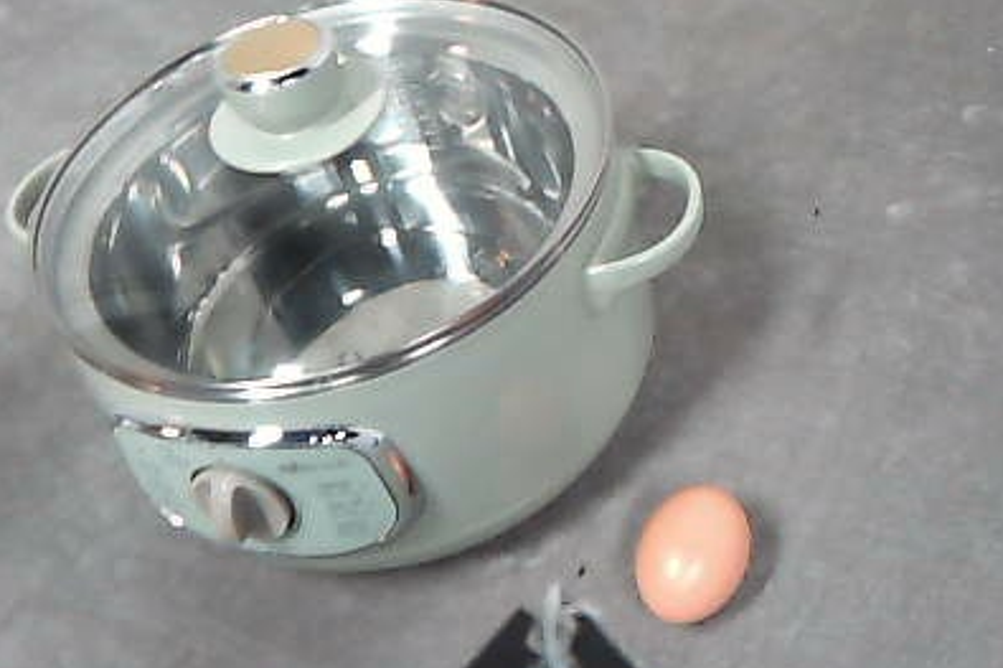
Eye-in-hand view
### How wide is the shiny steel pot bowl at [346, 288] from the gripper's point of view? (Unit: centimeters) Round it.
22 centimetres.

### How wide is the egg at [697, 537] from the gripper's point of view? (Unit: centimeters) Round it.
4 centimetres.

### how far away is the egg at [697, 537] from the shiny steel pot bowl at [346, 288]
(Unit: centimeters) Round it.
23 centimetres.

